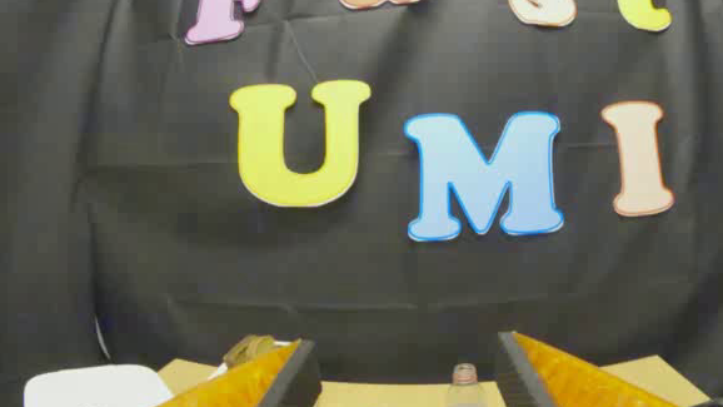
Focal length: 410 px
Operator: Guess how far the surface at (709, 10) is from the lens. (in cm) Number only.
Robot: 59.1
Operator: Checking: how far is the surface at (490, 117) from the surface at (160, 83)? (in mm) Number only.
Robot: 889
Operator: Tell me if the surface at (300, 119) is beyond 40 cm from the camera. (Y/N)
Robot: Y.
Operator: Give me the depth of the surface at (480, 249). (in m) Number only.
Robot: 0.899
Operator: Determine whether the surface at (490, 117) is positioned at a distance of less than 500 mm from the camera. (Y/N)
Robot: N.
